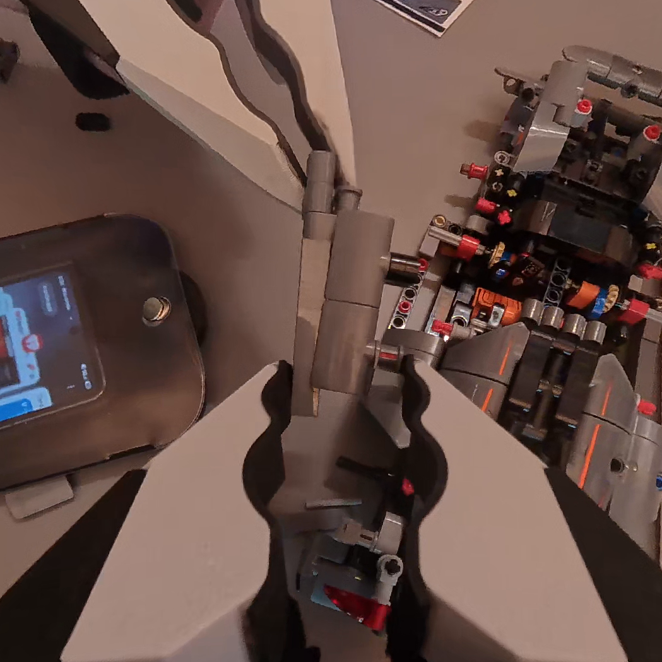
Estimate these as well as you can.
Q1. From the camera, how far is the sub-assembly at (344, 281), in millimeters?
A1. roughly 141 millimeters

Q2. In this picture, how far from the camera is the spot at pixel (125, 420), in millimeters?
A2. roughly 207 millimeters

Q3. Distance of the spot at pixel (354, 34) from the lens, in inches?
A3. roughly 12.5 inches

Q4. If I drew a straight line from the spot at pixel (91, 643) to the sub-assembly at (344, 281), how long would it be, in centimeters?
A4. roughly 10.2 centimeters

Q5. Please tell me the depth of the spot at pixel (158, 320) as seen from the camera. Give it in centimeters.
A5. roughly 22.0 centimeters

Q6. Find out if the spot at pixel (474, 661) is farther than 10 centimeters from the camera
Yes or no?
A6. no

